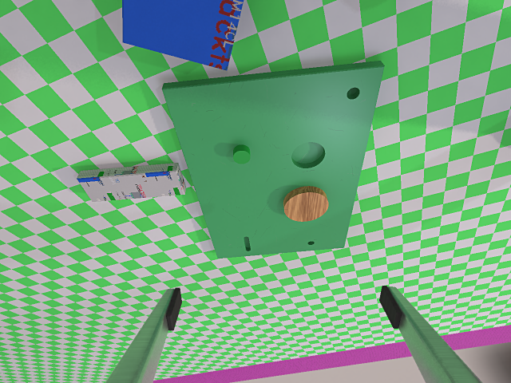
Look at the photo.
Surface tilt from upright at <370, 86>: 90°
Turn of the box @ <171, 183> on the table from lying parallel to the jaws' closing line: 3°
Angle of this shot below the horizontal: 44°
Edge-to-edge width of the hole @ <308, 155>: 0.026 m
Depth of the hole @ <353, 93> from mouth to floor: 0.006 m
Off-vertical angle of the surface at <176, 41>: 90°
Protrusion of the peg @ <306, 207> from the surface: 0.007 m
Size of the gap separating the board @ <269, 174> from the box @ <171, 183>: 0.008 m
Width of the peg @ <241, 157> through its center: 0.013 m
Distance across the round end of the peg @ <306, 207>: 0.039 m
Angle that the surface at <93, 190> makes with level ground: 0°
